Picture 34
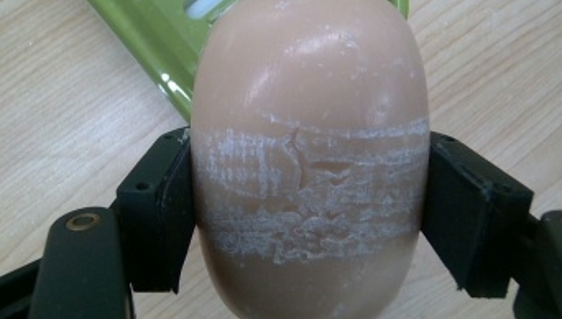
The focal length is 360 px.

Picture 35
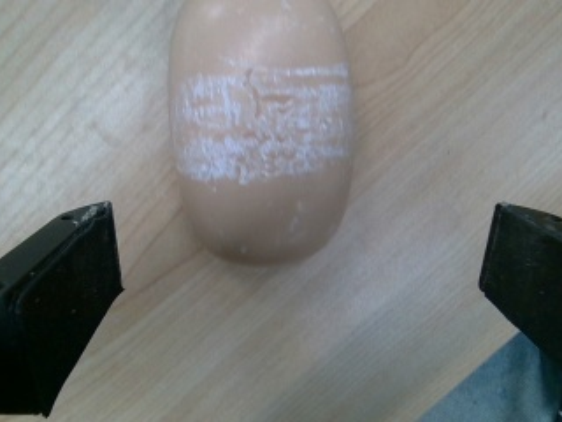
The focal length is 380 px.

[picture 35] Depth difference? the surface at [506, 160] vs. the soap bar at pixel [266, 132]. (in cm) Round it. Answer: 4
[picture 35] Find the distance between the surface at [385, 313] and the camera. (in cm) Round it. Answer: 16
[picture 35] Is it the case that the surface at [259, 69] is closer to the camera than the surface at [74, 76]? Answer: Yep.
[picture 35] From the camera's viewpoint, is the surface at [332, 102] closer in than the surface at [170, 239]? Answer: Yep.
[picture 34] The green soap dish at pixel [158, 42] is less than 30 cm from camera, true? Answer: Yep.
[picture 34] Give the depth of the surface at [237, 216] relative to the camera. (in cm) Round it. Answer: 7
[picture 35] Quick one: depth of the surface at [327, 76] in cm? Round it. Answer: 11
